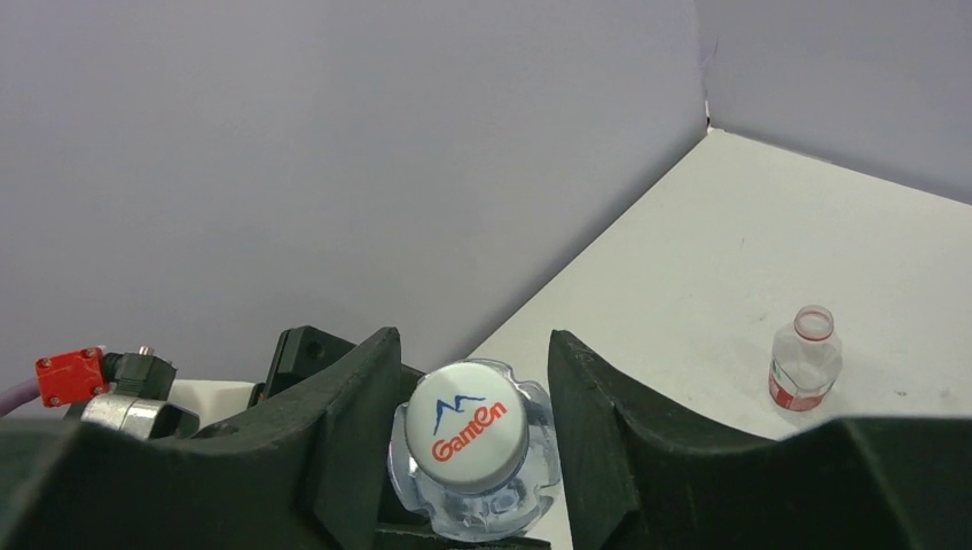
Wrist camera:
position of the small bottle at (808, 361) wrt camera, x forward, y left, z up, units millimeters?
(482, -319, -85)
